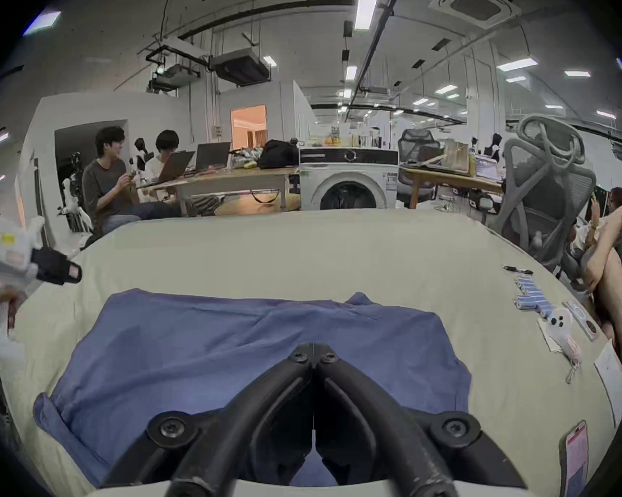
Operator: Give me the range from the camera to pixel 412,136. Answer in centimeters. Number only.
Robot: 190.3
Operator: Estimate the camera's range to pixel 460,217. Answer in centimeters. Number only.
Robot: 80.1
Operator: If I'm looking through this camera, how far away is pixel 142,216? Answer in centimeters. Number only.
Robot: 123.1
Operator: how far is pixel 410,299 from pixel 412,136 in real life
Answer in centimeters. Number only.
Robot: 228.7
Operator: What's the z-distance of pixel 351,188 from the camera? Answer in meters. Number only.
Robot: 1.187
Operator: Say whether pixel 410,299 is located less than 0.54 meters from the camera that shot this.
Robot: Yes.
